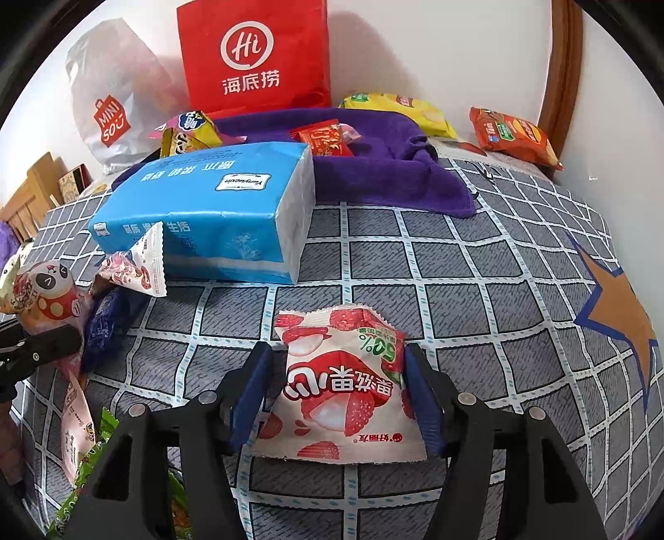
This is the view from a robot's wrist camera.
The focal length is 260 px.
point (370, 325) depth (from camera):
11 centimeters.
front-most of point (464, 315), point (413, 425):
Point (413, 425).
sensor-to-point (338, 319) distance:
11 centimeters.
point (458, 158) distance from viewpoint:
26 centimeters.
